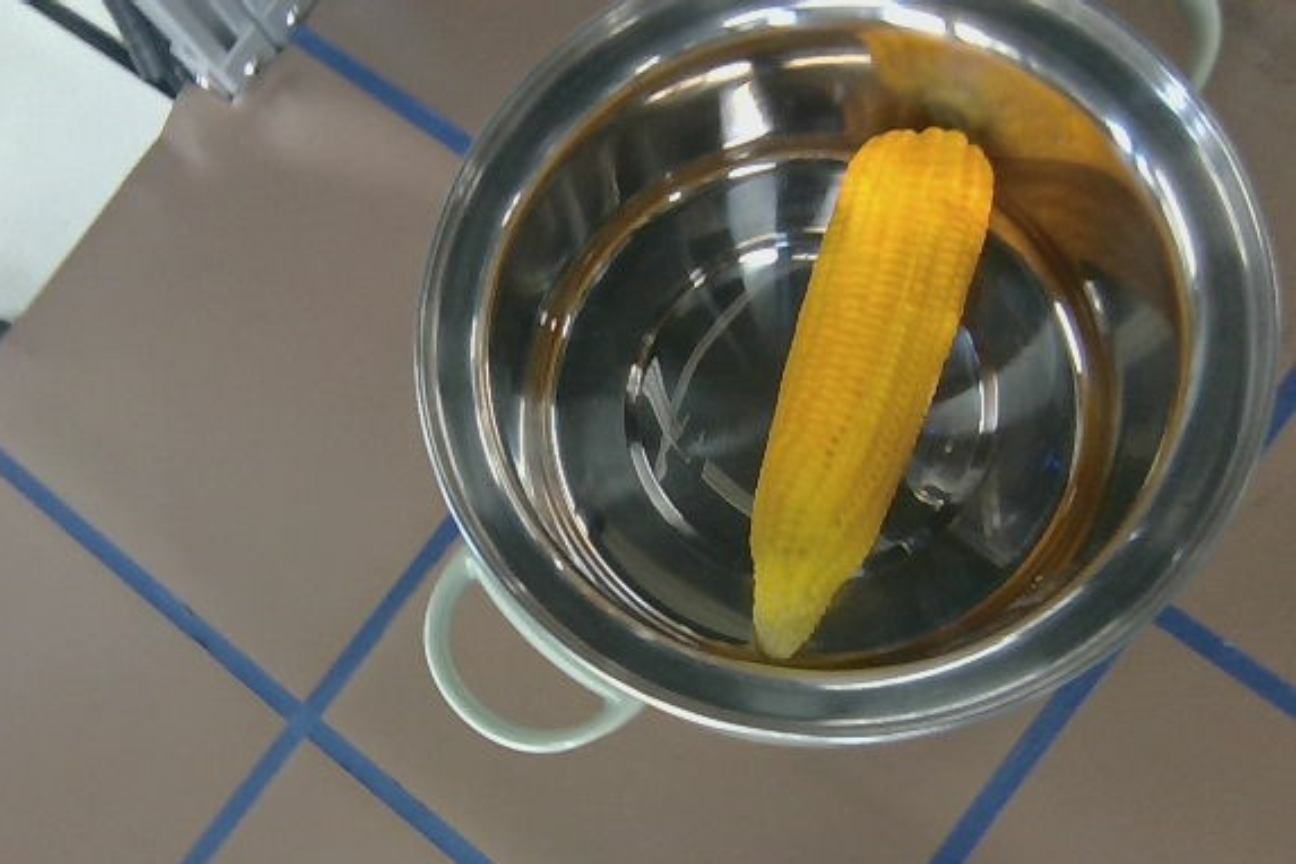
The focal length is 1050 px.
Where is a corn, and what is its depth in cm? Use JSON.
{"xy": [880, 310], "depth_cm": 33.6}
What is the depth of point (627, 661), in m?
0.29
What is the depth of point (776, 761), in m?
0.41
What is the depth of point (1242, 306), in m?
0.27
